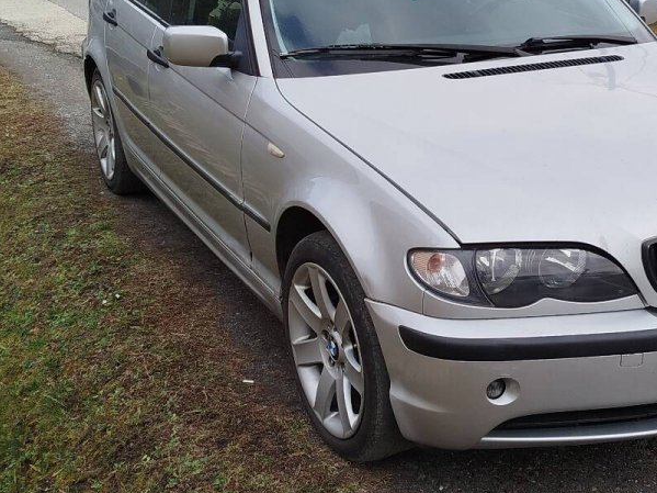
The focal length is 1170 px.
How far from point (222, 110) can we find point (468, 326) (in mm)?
1727

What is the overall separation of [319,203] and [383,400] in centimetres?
62

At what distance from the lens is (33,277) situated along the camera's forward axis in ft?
19.3

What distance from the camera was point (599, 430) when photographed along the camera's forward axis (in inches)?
125

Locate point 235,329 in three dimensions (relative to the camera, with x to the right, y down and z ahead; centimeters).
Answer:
(-38, 34, 485)

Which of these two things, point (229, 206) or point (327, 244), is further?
point (229, 206)

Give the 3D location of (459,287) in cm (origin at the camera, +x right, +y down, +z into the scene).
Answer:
(35, 11, 306)

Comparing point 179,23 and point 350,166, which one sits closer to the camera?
point 350,166

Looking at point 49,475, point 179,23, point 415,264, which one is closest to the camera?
point 415,264

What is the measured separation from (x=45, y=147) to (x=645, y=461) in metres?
5.39

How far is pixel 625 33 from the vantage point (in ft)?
14.9

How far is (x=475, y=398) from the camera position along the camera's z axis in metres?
3.09

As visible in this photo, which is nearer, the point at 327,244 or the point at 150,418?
the point at 327,244

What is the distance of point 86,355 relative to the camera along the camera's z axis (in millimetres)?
4938

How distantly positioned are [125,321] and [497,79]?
2.05 m

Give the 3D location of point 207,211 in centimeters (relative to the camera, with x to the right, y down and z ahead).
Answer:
(-49, -15, 484)

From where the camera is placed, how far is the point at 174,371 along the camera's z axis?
179 inches

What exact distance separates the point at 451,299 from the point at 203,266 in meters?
2.73

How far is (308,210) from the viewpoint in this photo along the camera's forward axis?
3.63 meters

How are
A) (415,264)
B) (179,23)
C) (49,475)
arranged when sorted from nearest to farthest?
(415,264)
(49,475)
(179,23)

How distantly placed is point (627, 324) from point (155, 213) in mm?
3901

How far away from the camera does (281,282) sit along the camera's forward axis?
3951 millimetres

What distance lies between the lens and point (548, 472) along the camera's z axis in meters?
3.58
